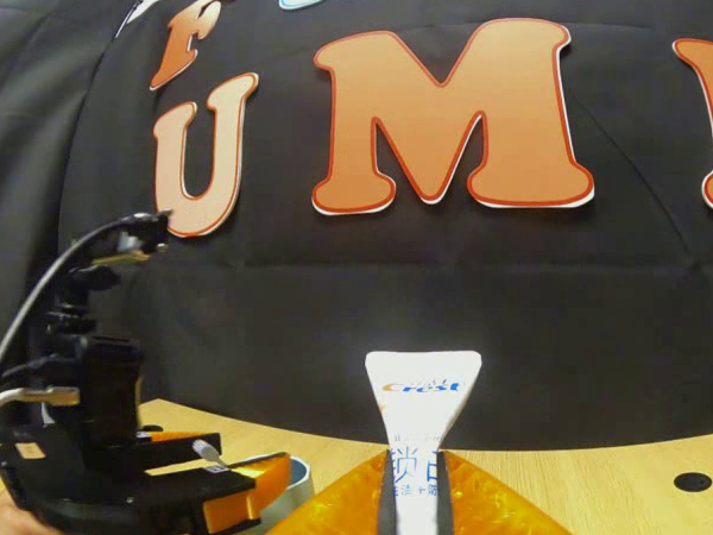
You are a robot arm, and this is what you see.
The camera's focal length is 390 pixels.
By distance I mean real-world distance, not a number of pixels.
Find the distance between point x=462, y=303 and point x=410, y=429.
~33.5 cm.
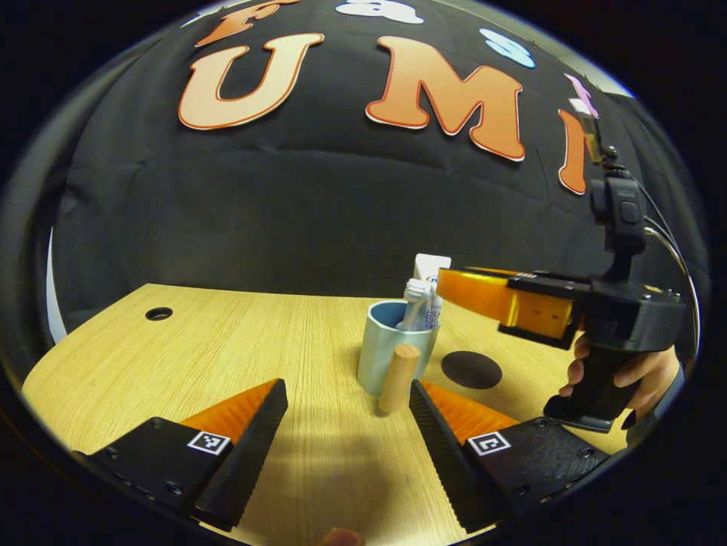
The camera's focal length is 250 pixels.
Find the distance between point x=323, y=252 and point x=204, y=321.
~27.5 cm.
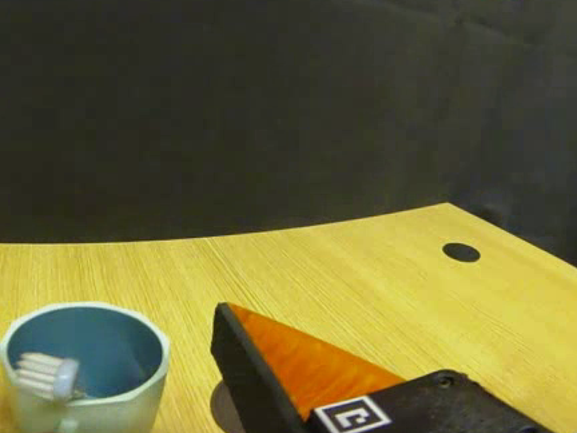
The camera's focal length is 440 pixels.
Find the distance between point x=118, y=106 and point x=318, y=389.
~33.0 cm.
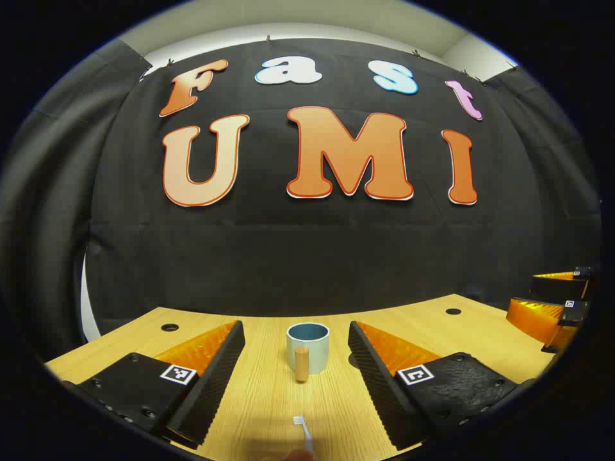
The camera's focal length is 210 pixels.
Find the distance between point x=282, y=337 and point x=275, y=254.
~26.1 cm.
